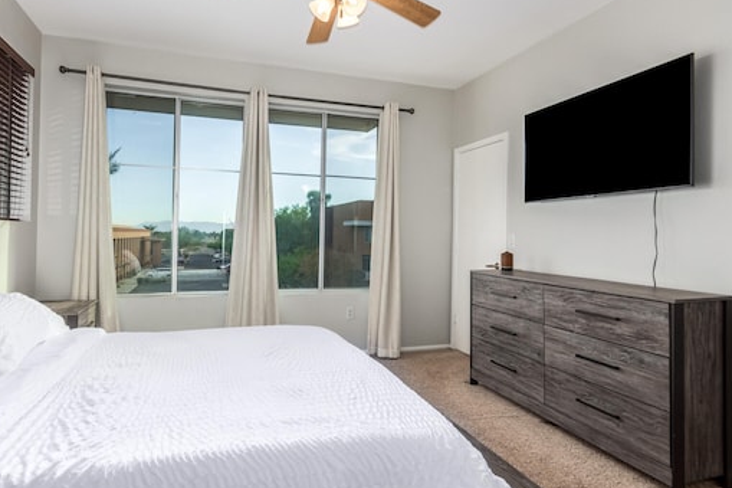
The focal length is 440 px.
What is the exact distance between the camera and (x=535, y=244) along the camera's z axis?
355 centimetres

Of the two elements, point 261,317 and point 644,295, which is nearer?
point 644,295

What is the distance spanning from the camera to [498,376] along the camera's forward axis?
3253 millimetres

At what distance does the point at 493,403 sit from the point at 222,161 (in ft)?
9.71

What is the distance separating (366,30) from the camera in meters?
3.35

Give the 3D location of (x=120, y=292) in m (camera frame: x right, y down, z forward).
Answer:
(-2.06, 0.41, 3.63)

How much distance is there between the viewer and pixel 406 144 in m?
4.47

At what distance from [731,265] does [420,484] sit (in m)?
2.04

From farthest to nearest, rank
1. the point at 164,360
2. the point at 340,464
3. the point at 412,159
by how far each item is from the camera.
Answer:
the point at 412,159 → the point at 164,360 → the point at 340,464

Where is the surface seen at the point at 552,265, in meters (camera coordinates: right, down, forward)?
(1.38, 0.16, 3.38)

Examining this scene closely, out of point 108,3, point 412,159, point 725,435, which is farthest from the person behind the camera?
point 412,159

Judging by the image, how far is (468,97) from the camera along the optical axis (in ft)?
14.5

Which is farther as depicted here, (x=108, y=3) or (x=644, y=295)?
(x=108, y=3)

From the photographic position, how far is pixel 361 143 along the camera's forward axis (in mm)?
4442

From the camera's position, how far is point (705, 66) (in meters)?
2.38

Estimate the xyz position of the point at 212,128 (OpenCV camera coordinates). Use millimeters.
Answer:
(-1380, -1028, 3900)

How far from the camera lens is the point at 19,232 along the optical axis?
3041 mm

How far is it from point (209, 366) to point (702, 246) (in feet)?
8.15

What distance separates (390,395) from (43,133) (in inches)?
137

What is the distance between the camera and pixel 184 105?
3.80 metres

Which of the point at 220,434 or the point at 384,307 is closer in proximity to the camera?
the point at 220,434

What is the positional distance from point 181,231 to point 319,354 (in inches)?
94.8

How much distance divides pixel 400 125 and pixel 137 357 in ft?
11.0
